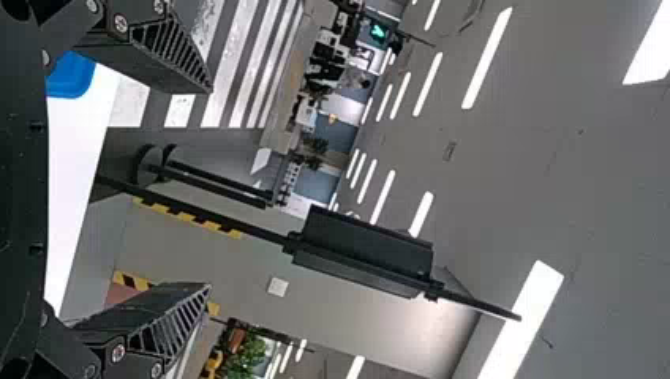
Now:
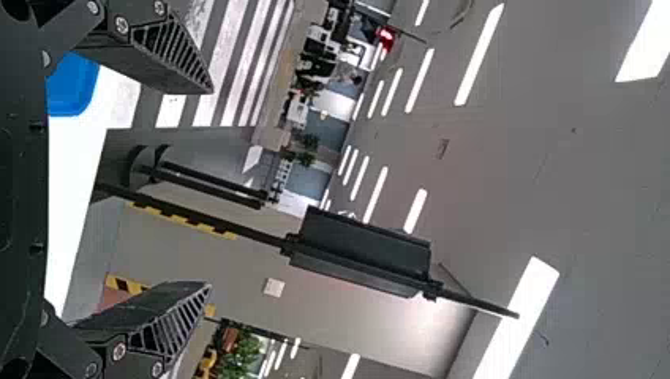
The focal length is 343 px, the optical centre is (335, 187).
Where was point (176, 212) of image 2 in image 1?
[183, 209]
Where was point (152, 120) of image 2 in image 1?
[161, 121]
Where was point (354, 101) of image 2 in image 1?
[363, 105]
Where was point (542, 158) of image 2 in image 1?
[548, 161]
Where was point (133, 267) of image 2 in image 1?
[140, 264]
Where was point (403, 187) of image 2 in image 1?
[410, 190]
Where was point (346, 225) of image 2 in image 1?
[349, 224]
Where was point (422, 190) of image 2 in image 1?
[429, 193]
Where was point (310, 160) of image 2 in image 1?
[318, 163]
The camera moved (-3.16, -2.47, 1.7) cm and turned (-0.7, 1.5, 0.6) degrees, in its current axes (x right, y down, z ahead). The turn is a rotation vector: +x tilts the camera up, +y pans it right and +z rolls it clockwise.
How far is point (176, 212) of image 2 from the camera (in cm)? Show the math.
Match in image 1: (183, 209)
Lens distortion: small
Without the rotation = (183, 209) rotated by (0.7, -1.5, -0.6) degrees = (172, 207)
Parallax in y = 207 − 212 = -5 px, too small to triangulate
Depth by eye ≈ 160.9 cm
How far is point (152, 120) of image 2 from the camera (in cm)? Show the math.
Match in image 1: (161, 121)
Lens distortion: small
Without the rotation = (161, 121) rotated by (0.7, -1.5, -0.6) degrees = (148, 118)
Parallax in x = 148 − 152 = -4 px, too small to triangulate
Depth by eye ≈ 229.0 cm
